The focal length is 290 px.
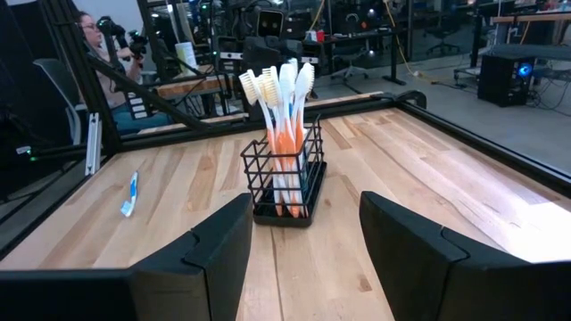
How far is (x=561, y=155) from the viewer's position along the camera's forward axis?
73.14 inches

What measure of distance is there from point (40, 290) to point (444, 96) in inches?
151.47

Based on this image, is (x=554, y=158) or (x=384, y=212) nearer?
(x=384, y=212)

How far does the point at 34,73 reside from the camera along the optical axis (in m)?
2.664

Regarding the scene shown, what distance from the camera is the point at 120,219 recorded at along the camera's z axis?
437 mm

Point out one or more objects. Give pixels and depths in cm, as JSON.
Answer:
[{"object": "basket", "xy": [285, 179], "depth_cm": 34.3}, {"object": "loose toothbrush", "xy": [133, 187], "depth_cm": 51.3}]

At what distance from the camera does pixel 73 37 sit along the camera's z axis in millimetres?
605

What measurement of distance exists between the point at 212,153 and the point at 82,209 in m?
0.257

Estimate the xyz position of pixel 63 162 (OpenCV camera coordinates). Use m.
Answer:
(-0.561, 0.015, 0.729)

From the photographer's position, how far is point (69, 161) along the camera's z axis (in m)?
0.731

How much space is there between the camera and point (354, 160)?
51.5 cm

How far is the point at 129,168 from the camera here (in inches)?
24.38

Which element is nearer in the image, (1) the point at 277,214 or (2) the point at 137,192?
(1) the point at 277,214

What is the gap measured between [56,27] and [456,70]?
14.327 ft

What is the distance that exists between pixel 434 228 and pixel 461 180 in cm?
39.9

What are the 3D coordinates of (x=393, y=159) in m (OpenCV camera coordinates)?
(0.188, 0.004, 0.495)

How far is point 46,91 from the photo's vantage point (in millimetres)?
2743

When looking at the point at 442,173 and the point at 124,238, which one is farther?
the point at 442,173
